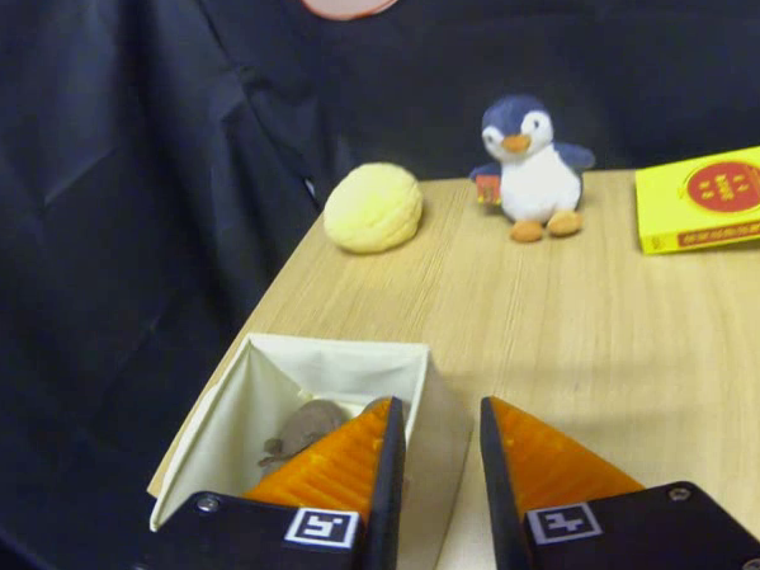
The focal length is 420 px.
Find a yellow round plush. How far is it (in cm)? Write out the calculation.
Location: (373, 208)
Edges: (324, 208), (423, 208)
Span in the image = 423 − 324 = 99 px
Actual span ≈ 16.2 cm
Distance = focal length × actual span / span in the image = 420 × 16.2 / 99 = 68.7 cm
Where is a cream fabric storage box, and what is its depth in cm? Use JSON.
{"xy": [230, 411], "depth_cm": 32.1}
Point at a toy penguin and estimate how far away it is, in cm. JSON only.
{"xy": [534, 169], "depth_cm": 58.6}
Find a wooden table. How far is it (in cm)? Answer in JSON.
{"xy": [689, 372], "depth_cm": 37.0}
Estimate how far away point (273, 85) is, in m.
0.95
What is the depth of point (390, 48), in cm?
77.9
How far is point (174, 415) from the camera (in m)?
0.77
